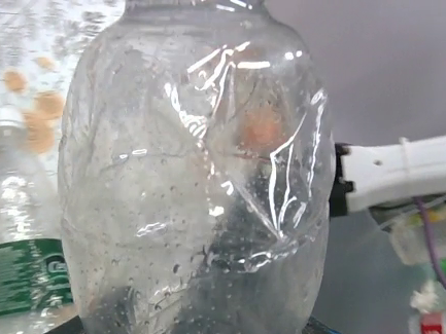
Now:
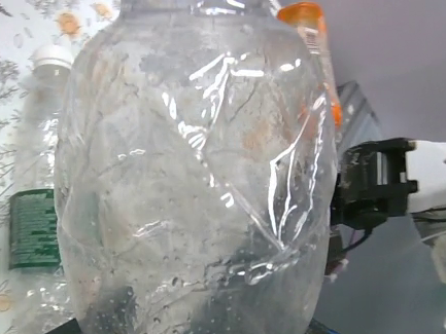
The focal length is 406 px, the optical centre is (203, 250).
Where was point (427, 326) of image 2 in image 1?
[395, 306]
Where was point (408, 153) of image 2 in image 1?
[343, 157]
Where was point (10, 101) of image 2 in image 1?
out of view
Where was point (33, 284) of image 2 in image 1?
[10, 329]
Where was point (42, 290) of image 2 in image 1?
[19, 333]
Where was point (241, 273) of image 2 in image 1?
moved
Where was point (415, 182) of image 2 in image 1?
[351, 183]
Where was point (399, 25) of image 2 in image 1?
[326, 35]
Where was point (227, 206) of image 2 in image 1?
moved
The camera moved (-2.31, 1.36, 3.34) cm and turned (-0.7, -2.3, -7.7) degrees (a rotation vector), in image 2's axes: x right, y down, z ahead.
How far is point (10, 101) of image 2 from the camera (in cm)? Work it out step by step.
Same point in image 1: out of view, so can't triangulate
Estimated depth ≈ 32.8 cm
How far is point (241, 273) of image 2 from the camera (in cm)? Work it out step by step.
Same point in image 1: it moved, so can't triangulate
Estimated depth ≈ 8.8 cm
